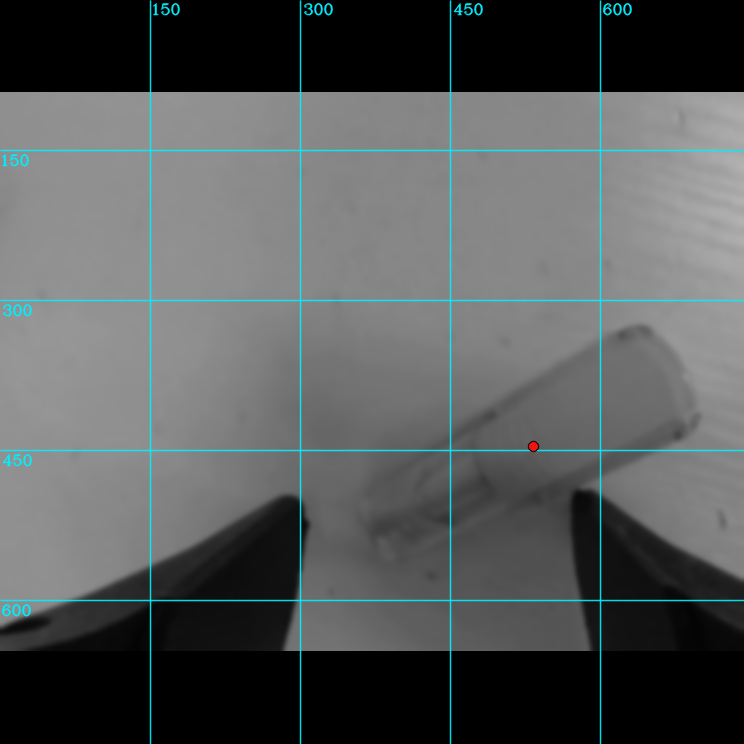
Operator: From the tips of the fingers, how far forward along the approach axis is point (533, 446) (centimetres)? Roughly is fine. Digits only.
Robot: 1
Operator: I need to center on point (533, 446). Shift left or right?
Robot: right
